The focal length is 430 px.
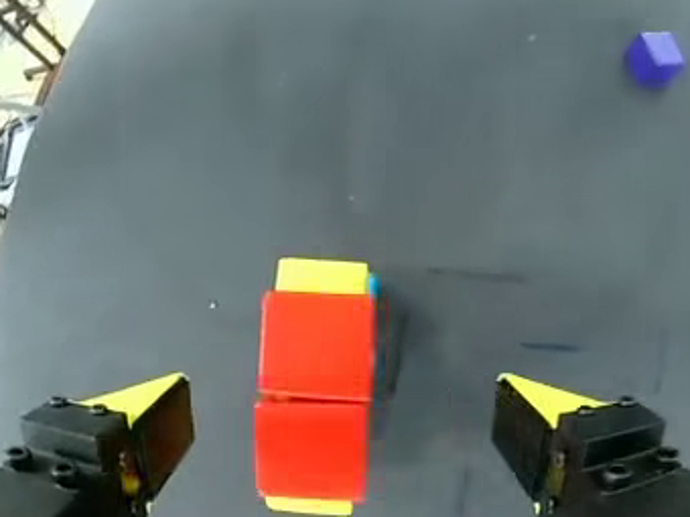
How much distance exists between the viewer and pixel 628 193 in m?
0.223

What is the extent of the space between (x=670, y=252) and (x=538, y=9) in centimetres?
19.7

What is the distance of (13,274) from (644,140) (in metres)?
0.481

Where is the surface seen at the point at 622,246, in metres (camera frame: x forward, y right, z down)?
(0.219, 0.165, -0.005)

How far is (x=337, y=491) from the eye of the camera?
107mm

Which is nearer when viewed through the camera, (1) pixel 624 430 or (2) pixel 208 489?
(1) pixel 624 430

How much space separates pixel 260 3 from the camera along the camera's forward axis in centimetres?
28.7

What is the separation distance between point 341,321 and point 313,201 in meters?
0.143

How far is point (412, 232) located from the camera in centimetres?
23.9

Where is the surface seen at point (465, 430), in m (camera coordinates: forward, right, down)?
(0.214, 0.064, 0.095)

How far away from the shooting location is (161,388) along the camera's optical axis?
0.091 metres

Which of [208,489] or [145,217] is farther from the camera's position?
[145,217]

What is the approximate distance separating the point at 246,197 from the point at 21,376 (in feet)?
0.766

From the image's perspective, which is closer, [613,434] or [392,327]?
[613,434]

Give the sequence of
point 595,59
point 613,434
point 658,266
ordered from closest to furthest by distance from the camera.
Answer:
point 613,434 < point 658,266 < point 595,59

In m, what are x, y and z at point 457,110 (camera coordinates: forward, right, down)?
(0.248, 0.070, -0.091)

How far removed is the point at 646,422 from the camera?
0.064 metres

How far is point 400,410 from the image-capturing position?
221mm

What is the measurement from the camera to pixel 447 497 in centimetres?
20.7

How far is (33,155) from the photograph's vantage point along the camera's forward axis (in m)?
0.294

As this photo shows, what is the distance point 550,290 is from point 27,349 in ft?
1.198

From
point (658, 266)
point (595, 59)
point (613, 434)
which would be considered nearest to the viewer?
point (613, 434)

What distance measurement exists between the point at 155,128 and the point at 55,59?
4.656 ft
